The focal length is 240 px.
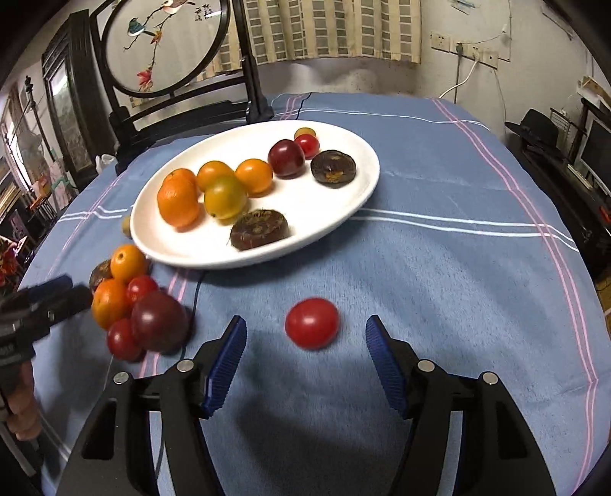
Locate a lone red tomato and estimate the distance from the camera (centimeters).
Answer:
[312,323], 11.8 centimeters

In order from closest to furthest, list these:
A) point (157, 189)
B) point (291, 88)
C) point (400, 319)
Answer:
point (400, 319)
point (157, 189)
point (291, 88)

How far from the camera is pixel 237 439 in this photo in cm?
9.7

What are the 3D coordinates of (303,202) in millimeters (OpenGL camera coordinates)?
(-3, 52, -208)

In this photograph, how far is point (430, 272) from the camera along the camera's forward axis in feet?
0.495

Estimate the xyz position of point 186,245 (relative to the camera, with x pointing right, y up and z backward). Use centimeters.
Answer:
(-10.5, 1.3, -18.7)

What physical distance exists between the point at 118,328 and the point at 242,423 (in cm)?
10.8

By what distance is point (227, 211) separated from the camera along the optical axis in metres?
0.182

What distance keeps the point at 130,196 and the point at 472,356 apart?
0.450 metres

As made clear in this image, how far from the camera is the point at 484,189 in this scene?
202 millimetres

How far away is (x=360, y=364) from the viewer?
0.394 ft

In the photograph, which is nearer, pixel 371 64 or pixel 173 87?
pixel 173 87

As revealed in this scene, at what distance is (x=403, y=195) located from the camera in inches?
8.28

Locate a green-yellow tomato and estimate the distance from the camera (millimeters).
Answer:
(224, 197), 177 millimeters

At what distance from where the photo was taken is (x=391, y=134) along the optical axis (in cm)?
30.8

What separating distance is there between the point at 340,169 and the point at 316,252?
0.085 m

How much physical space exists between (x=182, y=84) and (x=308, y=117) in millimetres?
257

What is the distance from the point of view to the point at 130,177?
1.075 ft

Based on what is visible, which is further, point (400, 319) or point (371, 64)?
point (371, 64)

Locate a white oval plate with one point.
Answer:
(344,206)
